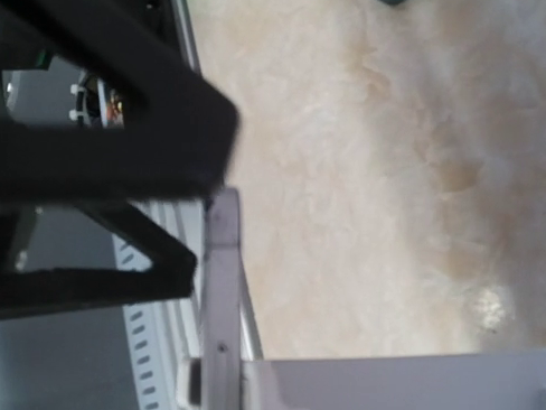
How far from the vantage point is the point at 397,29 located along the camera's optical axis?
0.26m

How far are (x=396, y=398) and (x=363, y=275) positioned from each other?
0.17 m

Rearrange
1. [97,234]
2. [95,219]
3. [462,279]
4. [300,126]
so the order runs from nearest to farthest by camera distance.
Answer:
[95,219] → [462,279] → [300,126] → [97,234]

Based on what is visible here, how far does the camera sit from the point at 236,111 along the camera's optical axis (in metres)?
0.09

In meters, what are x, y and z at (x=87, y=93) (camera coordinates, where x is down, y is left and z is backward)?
(-0.099, 0.163, -0.486)

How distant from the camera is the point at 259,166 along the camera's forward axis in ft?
1.06

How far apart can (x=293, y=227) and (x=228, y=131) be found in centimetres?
21.6

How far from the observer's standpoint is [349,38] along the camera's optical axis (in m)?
0.28

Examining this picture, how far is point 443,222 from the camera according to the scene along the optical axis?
0.24 m

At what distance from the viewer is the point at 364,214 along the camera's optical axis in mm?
268

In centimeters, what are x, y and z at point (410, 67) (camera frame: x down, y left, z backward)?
(-6.3, -6.3, -25.5)

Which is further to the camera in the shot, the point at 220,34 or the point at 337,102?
the point at 220,34

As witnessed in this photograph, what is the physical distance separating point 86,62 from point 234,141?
0.088 feet

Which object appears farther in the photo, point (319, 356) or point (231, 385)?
point (319, 356)

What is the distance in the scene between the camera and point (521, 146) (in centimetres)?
21.4

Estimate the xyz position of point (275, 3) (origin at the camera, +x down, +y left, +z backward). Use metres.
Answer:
(-0.118, -0.002, -0.326)

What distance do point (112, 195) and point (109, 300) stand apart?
0.10 metres

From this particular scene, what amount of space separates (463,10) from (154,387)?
0.30 meters

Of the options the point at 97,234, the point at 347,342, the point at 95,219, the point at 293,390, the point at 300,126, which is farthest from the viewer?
the point at 97,234

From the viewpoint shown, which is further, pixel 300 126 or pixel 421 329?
pixel 300 126

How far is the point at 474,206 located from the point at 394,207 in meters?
0.04

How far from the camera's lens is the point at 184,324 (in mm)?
359

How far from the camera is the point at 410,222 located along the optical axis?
9.82 inches
